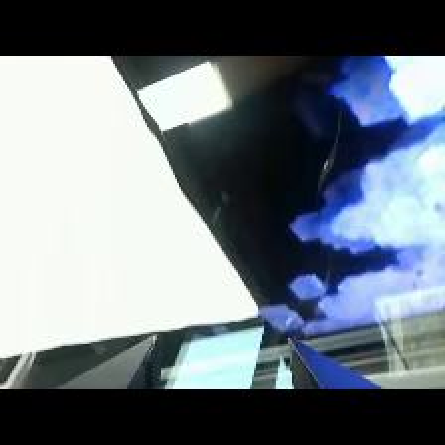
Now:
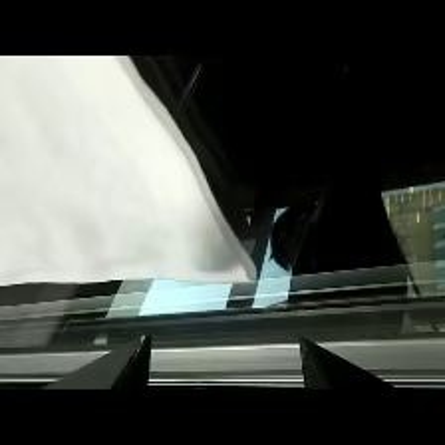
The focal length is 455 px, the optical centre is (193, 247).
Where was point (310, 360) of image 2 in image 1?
on the gripper
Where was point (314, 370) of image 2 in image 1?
on the gripper
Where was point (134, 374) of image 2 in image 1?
on the gripper
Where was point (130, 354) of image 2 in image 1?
on the gripper
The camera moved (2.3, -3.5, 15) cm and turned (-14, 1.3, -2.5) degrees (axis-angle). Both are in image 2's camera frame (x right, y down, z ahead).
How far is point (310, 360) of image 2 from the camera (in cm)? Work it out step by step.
Same point in image 1: it moves with the camera, so can't triangulate
Estimated depth ≈ 17.4 cm
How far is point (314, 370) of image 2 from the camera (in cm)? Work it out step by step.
Same point in image 1: it moves with the camera, so can't triangulate
Estimated depth ≈ 16.9 cm
